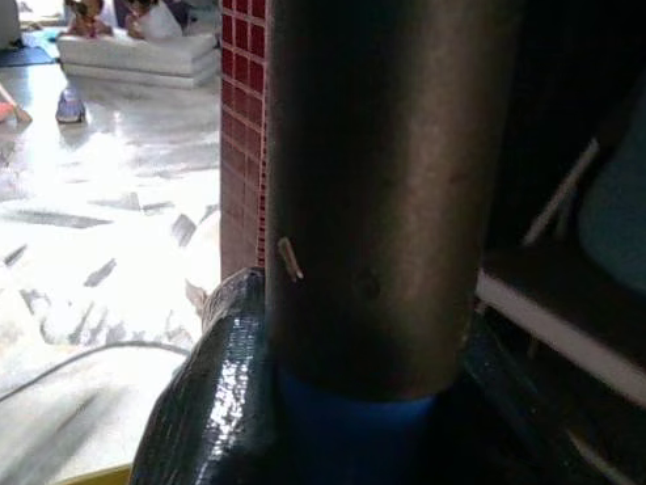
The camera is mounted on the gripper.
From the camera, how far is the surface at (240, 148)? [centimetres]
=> 88.5 centimetres
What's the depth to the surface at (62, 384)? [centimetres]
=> 113.3 centimetres
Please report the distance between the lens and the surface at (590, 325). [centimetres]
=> 80.5 centimetres
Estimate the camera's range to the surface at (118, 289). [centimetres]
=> 144.0 centimetres
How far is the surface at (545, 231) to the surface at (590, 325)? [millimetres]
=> 289 millimetres
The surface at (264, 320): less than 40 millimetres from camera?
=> No
